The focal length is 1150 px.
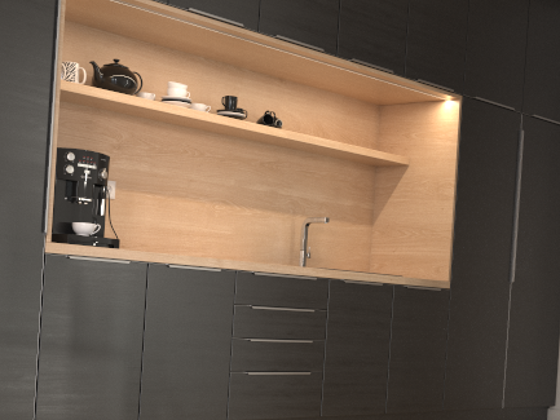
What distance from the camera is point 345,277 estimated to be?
5.79m

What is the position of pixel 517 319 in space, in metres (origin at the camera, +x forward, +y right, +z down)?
(6.87, 1.45, 0.66)

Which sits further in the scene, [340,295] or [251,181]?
[251,181]

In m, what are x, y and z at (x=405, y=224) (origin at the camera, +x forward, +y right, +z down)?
(6.65, 0.73, 0.08)

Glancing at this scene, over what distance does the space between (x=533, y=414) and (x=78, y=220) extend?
3.52 m

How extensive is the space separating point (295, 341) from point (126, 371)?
3.24 feet

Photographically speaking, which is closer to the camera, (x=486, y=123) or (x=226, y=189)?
(x=226, y=189)

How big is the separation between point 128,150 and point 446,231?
1.89 meters

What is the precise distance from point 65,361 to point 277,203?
1.97m

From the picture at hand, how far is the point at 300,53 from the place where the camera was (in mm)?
5645

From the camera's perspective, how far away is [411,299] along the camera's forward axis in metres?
6.16

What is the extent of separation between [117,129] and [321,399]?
1633mm

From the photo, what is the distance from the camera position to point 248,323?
5320 mm

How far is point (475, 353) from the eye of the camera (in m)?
6.56

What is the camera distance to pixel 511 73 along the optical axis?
6.82 m

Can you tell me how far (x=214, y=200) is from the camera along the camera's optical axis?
19.6 ft

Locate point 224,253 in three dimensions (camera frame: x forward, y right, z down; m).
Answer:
(6.01, -0.29, 0.23)

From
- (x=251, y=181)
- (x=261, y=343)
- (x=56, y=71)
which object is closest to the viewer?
(x=56, y=71)

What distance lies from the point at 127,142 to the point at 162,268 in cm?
87

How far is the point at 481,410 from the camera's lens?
669 cm

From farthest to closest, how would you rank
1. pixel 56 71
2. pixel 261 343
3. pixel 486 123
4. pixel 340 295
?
pixel 486 123
pixel 340 295
pixel 261 343
pixel 56 71

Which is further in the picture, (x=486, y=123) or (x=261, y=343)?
(x=486, y=123)

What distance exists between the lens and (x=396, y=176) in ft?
22.1
